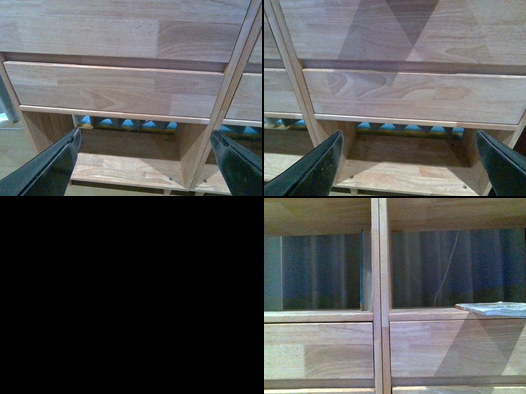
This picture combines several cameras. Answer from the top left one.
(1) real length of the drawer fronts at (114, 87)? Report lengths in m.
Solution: About 0.543 meters
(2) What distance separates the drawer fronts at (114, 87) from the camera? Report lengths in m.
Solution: About 0.420 meters
